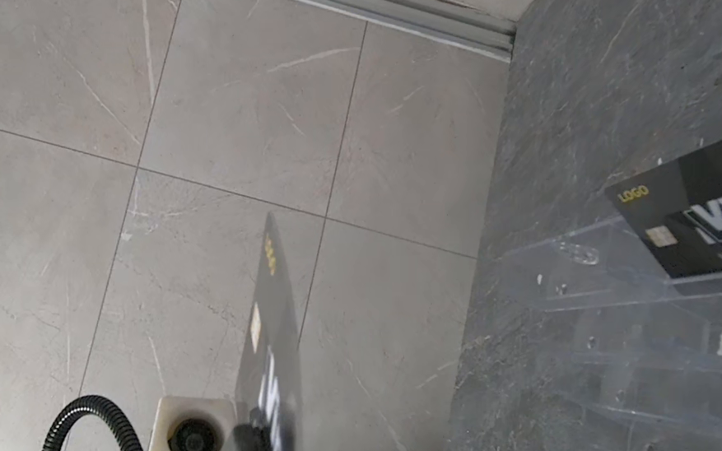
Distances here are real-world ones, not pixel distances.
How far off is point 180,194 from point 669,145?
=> 51.8 centimetres
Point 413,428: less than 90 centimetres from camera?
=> yes
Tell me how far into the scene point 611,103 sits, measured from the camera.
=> 48.5 centimetres
